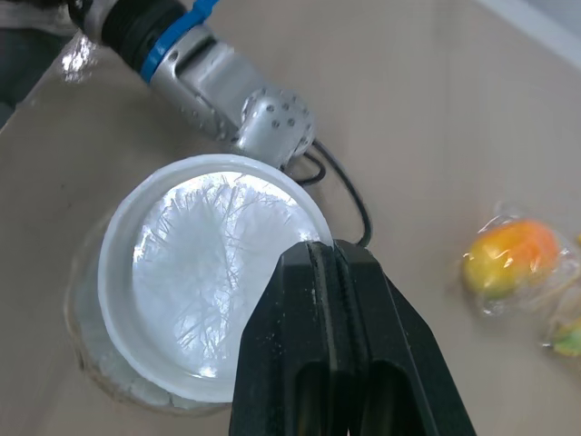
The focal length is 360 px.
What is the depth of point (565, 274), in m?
0.34
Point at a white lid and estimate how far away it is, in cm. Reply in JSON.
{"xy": [194, 242], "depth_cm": 11.0}
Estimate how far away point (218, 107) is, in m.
0.23
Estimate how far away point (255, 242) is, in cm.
11.1
